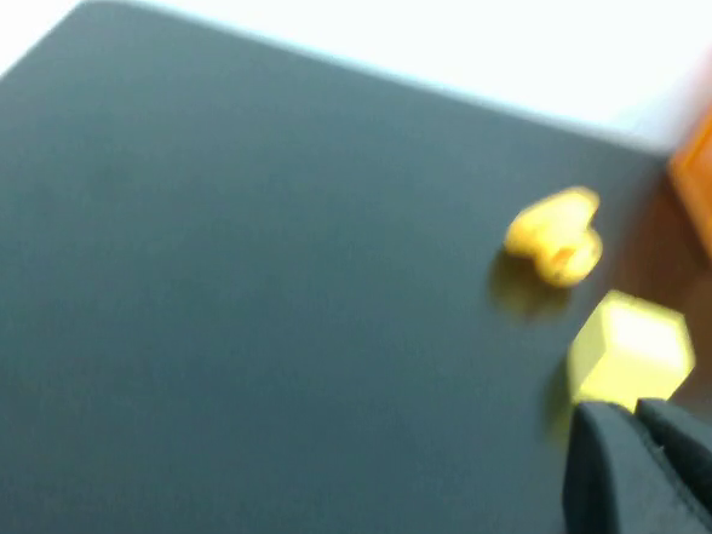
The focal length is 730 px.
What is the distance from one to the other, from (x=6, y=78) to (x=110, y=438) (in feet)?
0.868

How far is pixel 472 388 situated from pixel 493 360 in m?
0.025

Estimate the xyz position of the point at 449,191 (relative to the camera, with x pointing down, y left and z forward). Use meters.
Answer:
(-0.048, -0.060, 0.466)

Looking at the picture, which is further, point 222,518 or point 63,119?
point 63,119

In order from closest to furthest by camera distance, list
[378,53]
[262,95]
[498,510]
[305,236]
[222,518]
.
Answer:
1. [222,518]
2. [498,510]
3. [305,236]
4. [262,95]
5. [378,53]

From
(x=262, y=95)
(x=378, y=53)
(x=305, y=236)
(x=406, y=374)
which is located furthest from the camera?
(x=378, y=53)

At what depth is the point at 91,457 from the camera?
0.806ft

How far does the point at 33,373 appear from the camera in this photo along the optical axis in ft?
0.872

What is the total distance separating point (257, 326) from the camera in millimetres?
318

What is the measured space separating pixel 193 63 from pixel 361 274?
227mm

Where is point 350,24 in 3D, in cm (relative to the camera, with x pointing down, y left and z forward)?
(-19.0, 0.4, 57.7)

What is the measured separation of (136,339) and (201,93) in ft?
0.751

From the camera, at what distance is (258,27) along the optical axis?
57.9 centimetres

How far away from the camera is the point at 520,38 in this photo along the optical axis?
1.896ft

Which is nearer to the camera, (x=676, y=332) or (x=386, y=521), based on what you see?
(x=386, y=521)

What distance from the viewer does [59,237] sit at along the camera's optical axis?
0.327 metres

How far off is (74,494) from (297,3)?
0.437 metres

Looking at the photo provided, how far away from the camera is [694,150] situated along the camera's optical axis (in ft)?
1.879

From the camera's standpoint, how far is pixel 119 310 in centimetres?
30.3

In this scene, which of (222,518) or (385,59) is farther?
(385,59)

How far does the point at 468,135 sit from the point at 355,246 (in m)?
0.194

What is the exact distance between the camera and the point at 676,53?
580 mm

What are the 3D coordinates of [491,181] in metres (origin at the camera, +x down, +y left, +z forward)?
(-0.058, -0.090, 0.493)
